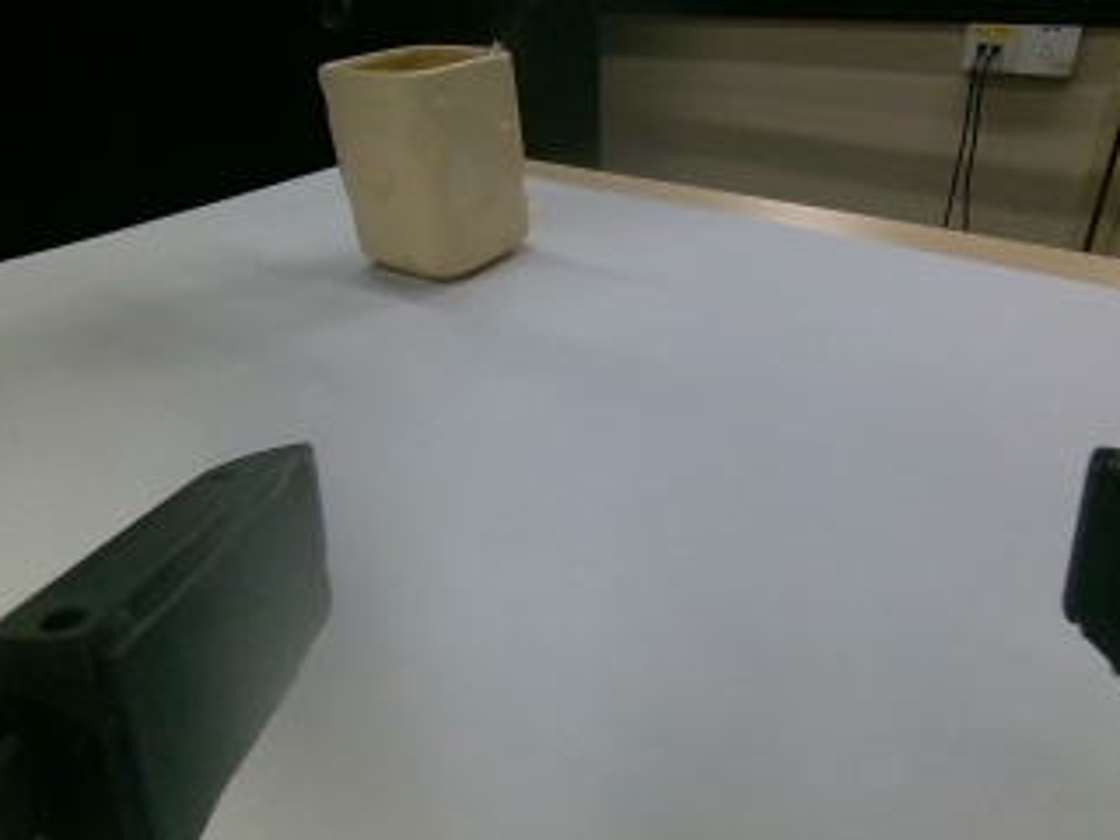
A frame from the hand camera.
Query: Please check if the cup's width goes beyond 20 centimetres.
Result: No.
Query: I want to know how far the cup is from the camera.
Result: Around 36.4 centimetres.
